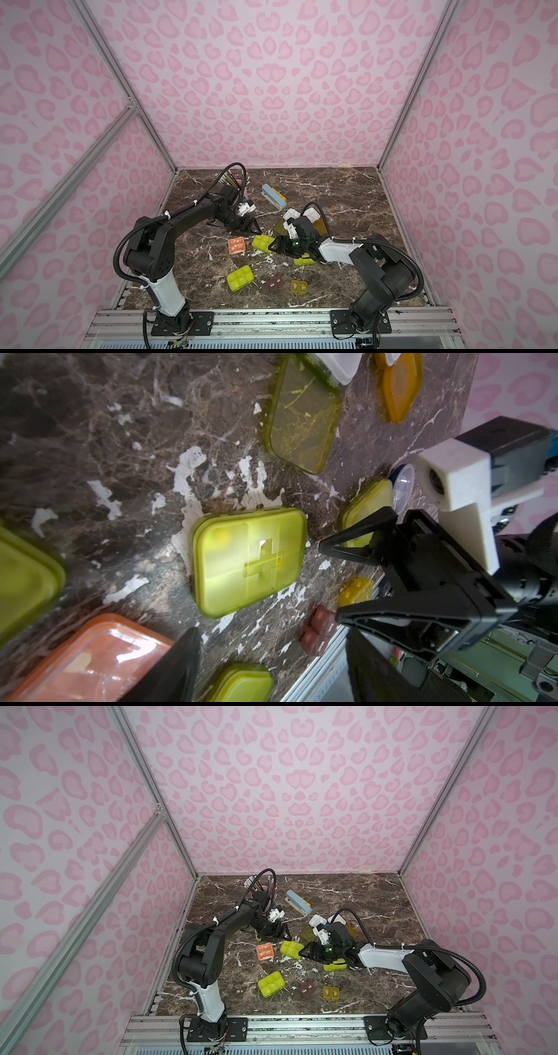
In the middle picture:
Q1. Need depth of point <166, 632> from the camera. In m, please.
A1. approximately 0.141m

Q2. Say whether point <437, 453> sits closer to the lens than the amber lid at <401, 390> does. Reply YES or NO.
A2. YES

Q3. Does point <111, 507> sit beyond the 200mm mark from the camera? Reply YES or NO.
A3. NO

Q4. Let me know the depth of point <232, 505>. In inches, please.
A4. approximately 5.7in

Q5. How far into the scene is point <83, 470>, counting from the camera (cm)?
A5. approximately 9.2cm

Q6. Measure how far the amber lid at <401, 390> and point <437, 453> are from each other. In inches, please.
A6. approximately 6.4in

